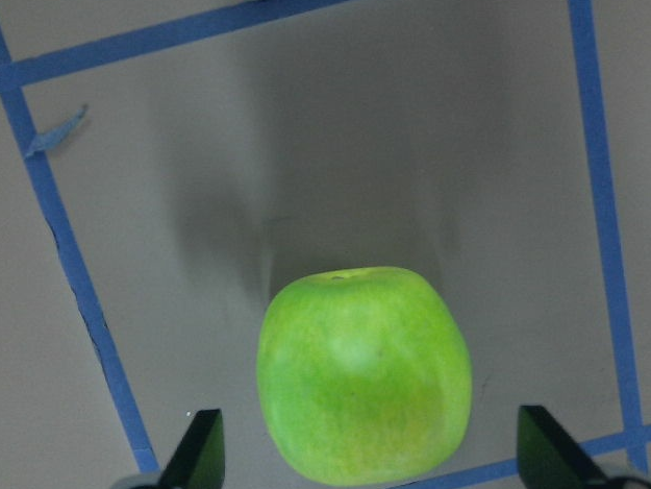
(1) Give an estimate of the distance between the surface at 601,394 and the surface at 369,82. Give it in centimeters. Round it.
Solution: Approximately 19 centimetres.
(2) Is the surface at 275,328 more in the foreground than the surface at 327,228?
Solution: Yep.
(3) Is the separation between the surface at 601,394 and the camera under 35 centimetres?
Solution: Yep.
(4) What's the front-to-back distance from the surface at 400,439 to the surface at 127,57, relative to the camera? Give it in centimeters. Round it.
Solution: Approximately 3 centimetres.
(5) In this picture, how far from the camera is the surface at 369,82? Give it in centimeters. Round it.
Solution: Approximately 20 centimetres.
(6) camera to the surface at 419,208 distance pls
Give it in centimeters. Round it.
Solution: Approximately 21 centimetres.
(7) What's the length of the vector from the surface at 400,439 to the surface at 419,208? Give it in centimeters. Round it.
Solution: Approximately 10 centimetres.
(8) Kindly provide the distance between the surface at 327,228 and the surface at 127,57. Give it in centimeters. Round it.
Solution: Approximately 11 centimetres.
